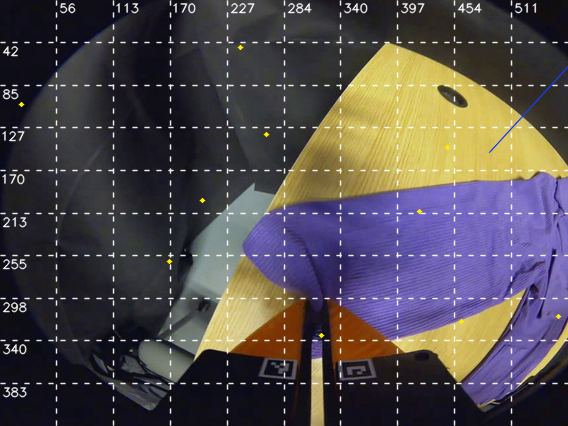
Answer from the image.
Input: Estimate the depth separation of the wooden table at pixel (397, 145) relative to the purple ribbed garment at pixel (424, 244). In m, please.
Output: 0.033 m.
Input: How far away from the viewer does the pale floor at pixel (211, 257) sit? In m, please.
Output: 0.953 m.
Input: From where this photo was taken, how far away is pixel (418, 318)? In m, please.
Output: 0.116 m.
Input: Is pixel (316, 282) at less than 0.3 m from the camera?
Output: Yes.
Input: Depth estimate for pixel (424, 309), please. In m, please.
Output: 0.117 m.
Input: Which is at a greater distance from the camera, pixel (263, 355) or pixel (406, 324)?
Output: Pixel (406, 324).
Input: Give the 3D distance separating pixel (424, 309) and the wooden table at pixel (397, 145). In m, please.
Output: 0.163 m.
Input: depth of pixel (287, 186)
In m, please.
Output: 0.156 m.
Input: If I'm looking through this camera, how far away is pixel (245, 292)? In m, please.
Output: 0.143 m.
